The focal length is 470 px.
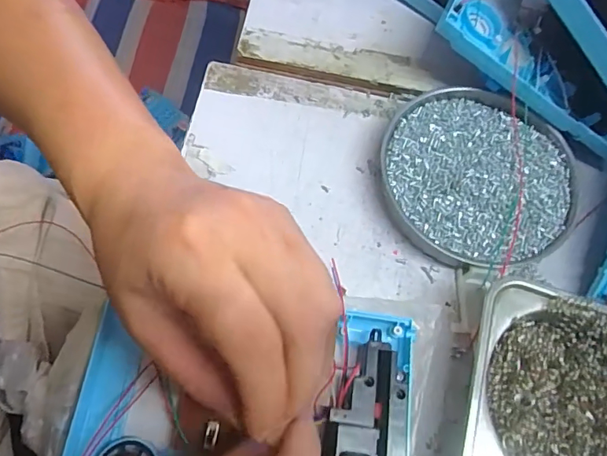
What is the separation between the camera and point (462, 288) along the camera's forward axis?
1.031 feet

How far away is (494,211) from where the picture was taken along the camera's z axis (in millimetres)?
326

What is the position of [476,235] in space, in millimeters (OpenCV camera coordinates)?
(115, 5, 316)

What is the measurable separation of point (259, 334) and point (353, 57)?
27.5cm

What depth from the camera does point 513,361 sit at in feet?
0.860

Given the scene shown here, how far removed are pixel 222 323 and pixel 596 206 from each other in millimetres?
313

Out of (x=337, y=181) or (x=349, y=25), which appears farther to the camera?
(x=349, y=25)

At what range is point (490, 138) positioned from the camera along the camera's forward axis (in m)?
0.348

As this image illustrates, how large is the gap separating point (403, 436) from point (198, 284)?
0.144 meters

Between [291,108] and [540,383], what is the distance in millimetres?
247

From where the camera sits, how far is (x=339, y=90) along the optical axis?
1.212ft

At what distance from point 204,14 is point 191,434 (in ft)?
4.121

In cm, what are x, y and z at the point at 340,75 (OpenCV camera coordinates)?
(2.8, -11.7, 36.5)

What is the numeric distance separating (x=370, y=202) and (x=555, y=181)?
13.0cm

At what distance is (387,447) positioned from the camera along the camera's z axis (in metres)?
0.226

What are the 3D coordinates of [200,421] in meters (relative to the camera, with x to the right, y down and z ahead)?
(-0.050, 0.094, 0.230)

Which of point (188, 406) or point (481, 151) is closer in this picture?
point (188, 406)

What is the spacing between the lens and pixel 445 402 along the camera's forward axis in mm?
285

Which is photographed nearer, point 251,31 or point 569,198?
point 569,198

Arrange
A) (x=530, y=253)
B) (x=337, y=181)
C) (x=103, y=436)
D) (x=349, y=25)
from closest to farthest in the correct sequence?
(x=103, y=436) < (x=530, y=253) < (x=337, y=181) < (x=349, y=25)

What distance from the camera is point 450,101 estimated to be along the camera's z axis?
35.2 centimetres

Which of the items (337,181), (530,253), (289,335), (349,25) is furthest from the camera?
(349,25)

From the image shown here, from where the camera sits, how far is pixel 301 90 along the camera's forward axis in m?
0.367
